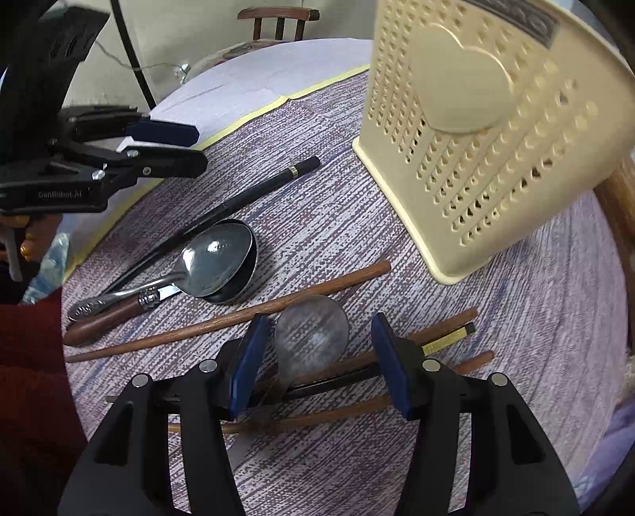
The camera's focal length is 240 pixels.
What's the camera depth reading for the point at (256, 195) (millimeters)?
The estimated depth of the point at (256, 195) from the camera is 153 millimetres.
Hey, which is nearer the camera, the point at (428, 125) or the point at (268, 88)?
For the point at (428, 125) versus the point at (268, 88), closer to the camera is the point at (428, 125).
Which would the camera see as farther away: the point at (205, 227) or the point at (307, 95)?
Looking at the point at (205, 227) and the point at (307, 95), the one further back is the point at (307, 95).
How far off is the point at (307, 95) from the point at (205, 227) (millimeters)?
As the crow flies, the point at (205, 227) to the point at (307, 95) is 171 millimetres.
